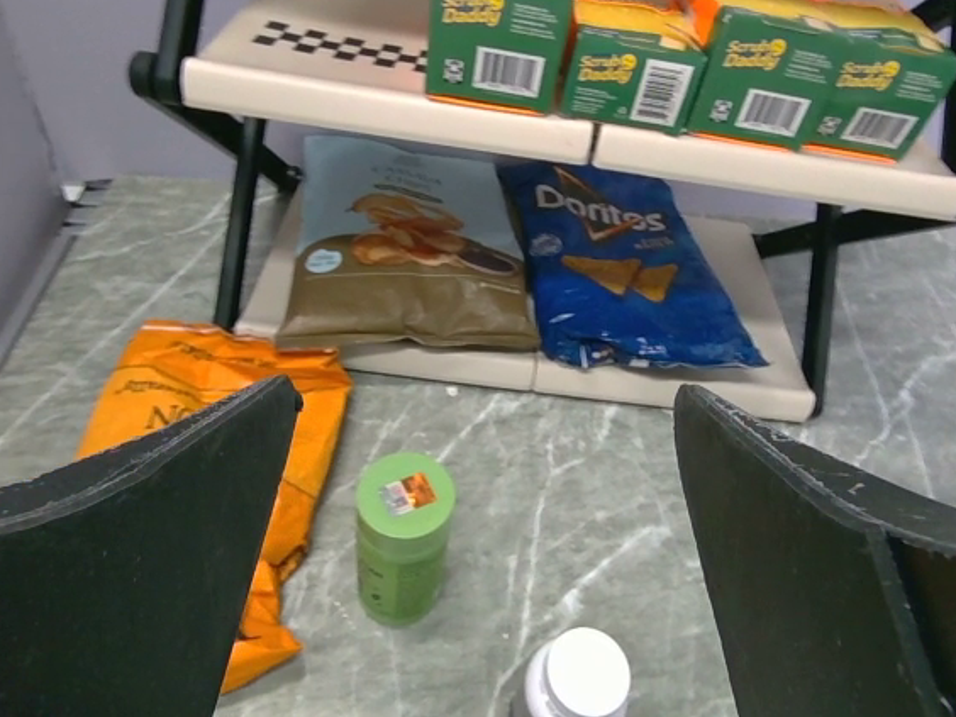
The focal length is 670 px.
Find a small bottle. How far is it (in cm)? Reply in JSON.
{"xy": [580, 673], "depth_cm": 29.9}
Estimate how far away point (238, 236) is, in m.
0.505
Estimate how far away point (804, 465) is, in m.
0.096
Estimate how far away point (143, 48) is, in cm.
56.6
